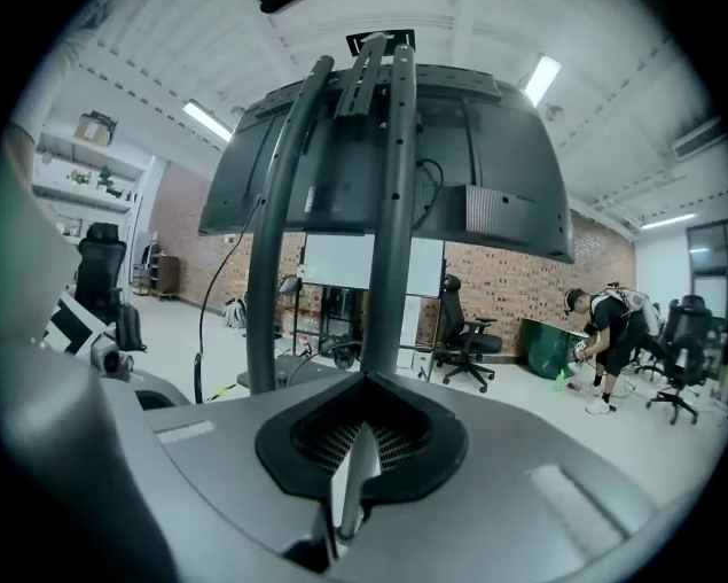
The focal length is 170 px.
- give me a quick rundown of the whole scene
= It's a wide fisheye view of a bright indoor workspace with a pale floor, a patterned brick wall and strip lights on the ceiling. A large dark panel on two upright poles fills the middle, with wheeled chairs around the room. On the right, someone is bending over near a dark green container.
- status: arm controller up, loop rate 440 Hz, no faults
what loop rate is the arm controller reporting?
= It's reporting a loop rate of 440 Hz.
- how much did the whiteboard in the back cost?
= I can't tell what the whiteboard cost from a photo.
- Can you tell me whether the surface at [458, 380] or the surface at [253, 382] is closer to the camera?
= surface at [253, 382]
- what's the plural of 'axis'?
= The plural of 'axis' is 'axes'.
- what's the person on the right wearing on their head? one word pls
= Cap
